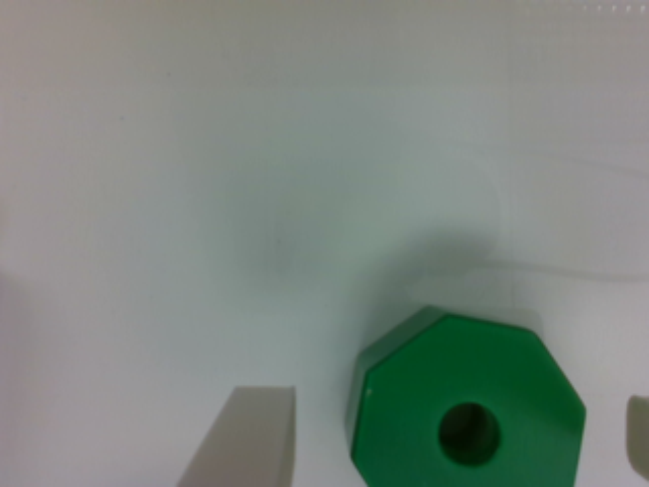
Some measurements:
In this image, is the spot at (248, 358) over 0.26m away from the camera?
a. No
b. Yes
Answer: a. No
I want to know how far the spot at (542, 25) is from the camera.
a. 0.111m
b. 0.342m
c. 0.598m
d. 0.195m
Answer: d. 0.195m
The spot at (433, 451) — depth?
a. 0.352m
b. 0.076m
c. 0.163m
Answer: c. 0.163m
